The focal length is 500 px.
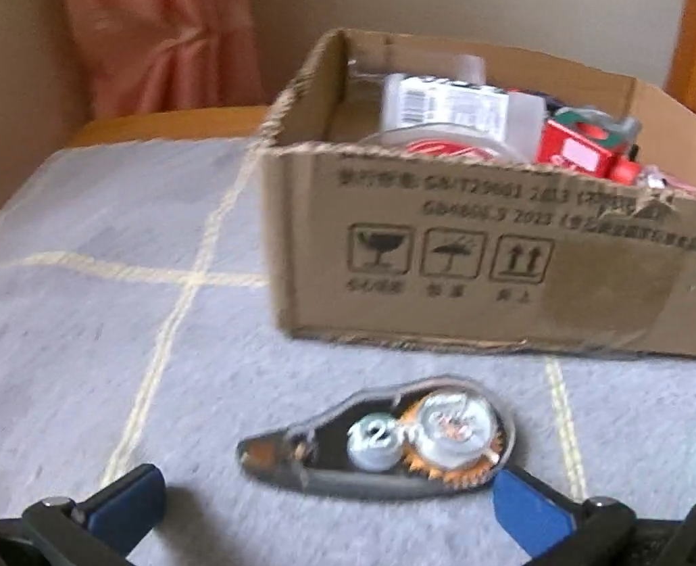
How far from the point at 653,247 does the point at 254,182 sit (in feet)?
0.69

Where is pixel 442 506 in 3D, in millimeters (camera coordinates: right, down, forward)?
(29, 67, 139)

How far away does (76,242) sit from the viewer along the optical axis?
23.2 centimetres

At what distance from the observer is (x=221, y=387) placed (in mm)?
172

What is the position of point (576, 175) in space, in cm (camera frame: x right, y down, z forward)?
(7.0, -3.5, 14.2)

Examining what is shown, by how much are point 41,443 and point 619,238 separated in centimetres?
21.2

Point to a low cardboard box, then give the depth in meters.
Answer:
(471, 234), 0.157 meters

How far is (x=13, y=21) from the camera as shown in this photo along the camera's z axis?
0.44m

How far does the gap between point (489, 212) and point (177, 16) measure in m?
0.55

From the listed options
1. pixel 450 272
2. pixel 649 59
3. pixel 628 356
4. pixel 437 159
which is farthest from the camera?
pixel 649 59

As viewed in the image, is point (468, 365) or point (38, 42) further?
point (38, 42)

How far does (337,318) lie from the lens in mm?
183

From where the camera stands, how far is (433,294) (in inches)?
6.85

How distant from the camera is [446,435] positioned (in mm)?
145

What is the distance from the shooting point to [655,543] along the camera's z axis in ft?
0.23

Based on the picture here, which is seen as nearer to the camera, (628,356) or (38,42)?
(628,356)

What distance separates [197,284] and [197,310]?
0.056ft

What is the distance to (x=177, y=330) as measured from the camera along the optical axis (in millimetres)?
193

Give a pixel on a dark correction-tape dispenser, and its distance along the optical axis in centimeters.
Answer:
(383, 441), 14.5 centimeters
